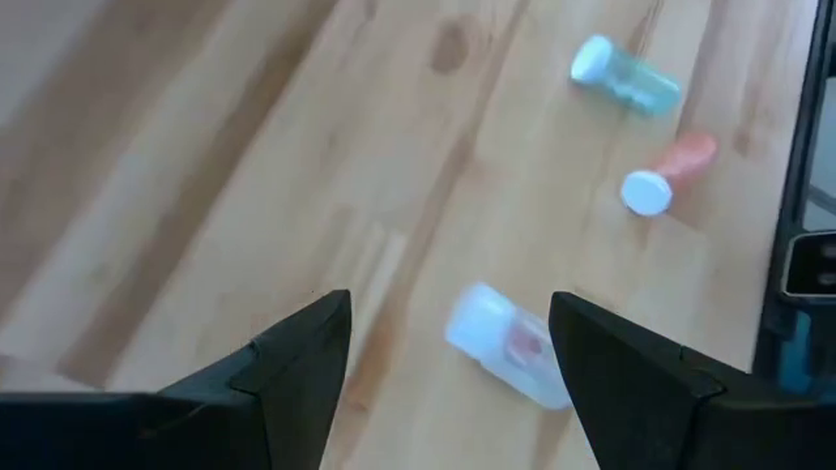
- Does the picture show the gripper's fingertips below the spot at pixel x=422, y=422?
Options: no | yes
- no
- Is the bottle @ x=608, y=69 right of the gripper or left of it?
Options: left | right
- right
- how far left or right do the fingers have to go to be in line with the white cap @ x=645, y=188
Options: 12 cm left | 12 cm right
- 12 cm right
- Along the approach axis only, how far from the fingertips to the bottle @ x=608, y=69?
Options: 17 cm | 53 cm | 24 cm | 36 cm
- 17 cm
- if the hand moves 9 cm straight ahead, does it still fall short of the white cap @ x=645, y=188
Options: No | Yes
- Yes
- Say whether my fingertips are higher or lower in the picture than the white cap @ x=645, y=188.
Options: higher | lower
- lower
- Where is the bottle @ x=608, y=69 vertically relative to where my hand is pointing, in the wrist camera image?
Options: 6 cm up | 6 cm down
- 6 cm up
